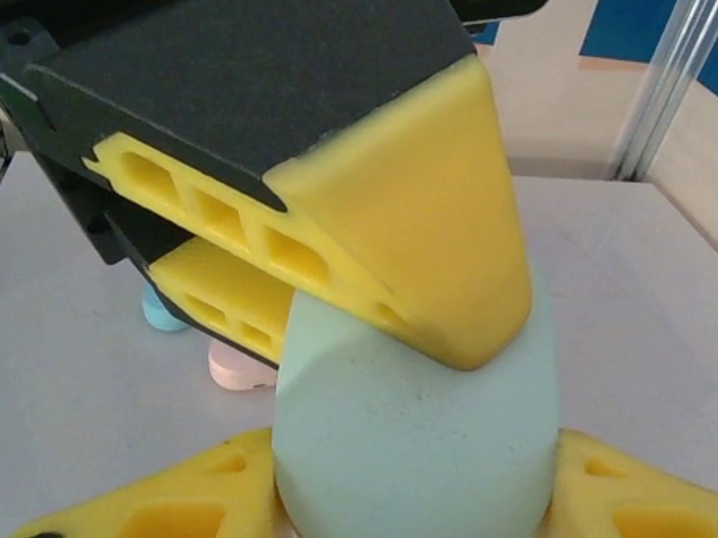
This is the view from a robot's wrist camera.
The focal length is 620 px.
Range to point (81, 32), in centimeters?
9.6 centimeters
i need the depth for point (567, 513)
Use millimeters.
69 millimeters
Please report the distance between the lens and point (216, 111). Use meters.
0.074 meters
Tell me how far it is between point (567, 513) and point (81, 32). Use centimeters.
9.5 centimeters
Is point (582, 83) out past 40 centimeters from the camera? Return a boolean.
true
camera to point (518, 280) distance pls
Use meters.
0.084 meters
